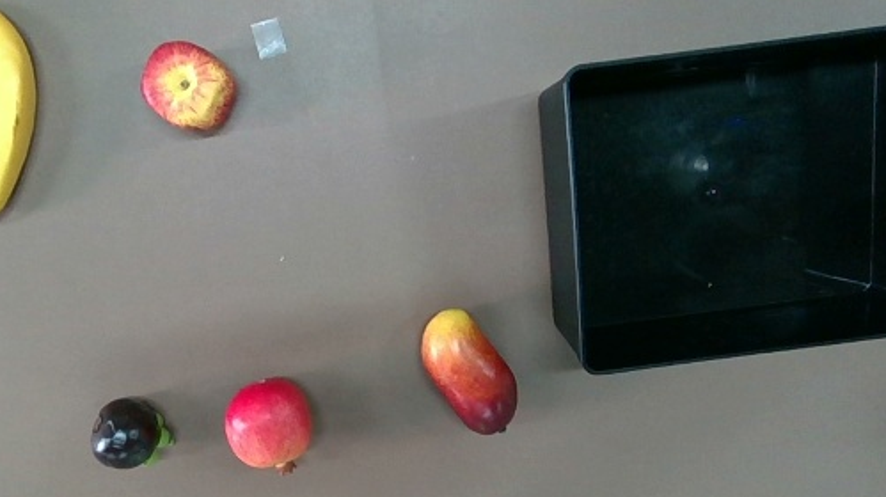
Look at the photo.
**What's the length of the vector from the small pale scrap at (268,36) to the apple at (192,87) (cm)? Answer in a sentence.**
The small pale scrap at (268,36) and the apple at (192,87) are 9.5 centimeters apart.

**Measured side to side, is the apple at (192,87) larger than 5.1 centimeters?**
yes

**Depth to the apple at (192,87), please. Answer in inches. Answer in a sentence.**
The camera is separated from the apple at (192,87) by 21.2 inches.

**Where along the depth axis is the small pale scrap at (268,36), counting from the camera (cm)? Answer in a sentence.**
Relative to the camera, the small pale scrap at (268,36) sits at a depth of 59.0 centimeters.

